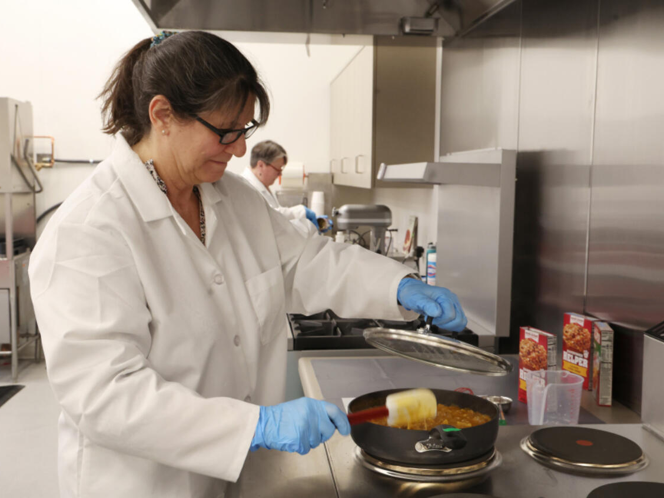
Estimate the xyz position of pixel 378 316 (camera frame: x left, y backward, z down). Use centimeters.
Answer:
(-11, -143, 16)

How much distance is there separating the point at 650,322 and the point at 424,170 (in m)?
0.66

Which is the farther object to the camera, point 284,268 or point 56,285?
point 284,268

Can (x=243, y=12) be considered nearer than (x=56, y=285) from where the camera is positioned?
No

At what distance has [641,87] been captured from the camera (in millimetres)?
1318

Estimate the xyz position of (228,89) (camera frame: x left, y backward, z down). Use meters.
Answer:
(0.19, -1.14, -0.29)

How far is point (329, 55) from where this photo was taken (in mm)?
5509

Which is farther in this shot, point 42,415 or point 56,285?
point 42,415

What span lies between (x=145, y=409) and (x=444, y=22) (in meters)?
1.66

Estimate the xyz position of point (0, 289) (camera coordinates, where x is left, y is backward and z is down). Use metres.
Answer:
(2.25, -4.25, 0.28)

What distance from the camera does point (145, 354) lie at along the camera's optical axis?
1061mm

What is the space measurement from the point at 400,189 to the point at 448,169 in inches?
98.7

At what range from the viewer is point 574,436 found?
3.53 feet

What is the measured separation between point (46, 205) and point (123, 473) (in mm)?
4718

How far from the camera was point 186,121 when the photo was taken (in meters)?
1.14

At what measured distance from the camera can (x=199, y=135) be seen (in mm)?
1148

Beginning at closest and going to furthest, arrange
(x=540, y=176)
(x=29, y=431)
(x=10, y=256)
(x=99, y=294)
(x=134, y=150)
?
(x=99, y=294)
(x=134, y=150)
(x=540, y=176)
(x=29, y=431)
(x=10, y=256)

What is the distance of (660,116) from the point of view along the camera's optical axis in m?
1.25

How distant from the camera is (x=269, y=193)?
13.9 ft

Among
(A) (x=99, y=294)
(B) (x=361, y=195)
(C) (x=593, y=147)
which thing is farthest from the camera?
(B) (x=361, y=195)

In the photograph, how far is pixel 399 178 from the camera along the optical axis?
1.82m

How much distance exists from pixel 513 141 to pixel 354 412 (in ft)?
4.00

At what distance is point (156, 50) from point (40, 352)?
4.27 meters
